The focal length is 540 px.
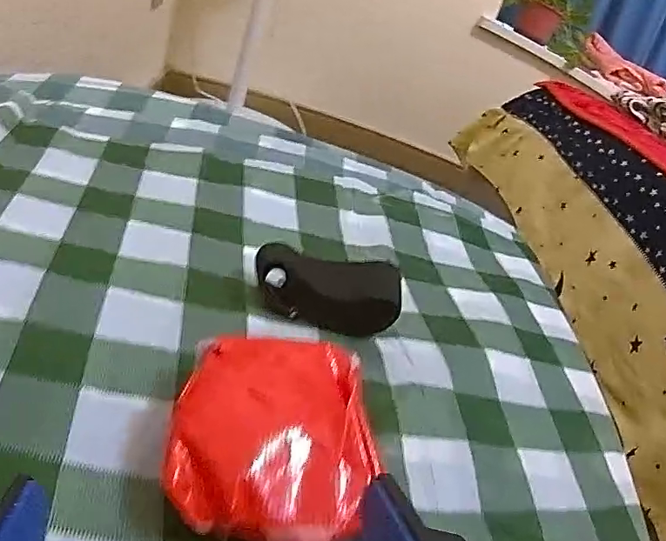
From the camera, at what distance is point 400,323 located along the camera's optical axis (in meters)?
0.26

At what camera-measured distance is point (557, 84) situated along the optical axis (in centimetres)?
91.2

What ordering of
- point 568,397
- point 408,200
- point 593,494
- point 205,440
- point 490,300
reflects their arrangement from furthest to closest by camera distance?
point 408,200, point 490,300, point 568,397, point 593,494, point 205,440

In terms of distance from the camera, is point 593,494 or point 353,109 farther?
point 353,109

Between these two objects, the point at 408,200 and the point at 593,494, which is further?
the point at 408,200

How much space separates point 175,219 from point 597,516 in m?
0.25

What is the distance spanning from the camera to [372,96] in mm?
1403

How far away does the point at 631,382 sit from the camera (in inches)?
20.27

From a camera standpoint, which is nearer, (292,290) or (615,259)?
(292,290)

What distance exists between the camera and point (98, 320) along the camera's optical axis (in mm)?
192

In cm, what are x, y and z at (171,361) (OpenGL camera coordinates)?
(-5.9, -3.3, -18.9)

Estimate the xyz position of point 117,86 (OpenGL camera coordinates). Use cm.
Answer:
(-15.4, 14.4, -36.5)

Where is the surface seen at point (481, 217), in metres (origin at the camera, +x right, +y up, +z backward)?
(0.115, 0.043, -0.403)

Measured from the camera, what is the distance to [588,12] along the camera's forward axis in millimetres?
1561

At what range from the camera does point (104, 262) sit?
0.22 meters

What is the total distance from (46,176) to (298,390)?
0.636ft

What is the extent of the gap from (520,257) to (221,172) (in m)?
0.22

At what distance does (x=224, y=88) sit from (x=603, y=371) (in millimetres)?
1121

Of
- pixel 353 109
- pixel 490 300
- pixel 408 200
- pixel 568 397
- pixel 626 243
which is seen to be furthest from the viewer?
pixel 353 109

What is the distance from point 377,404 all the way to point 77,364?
0.12 meters

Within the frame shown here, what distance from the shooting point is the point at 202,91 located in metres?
1.29

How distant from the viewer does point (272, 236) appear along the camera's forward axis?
11.55 inches

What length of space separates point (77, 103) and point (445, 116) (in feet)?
4.16
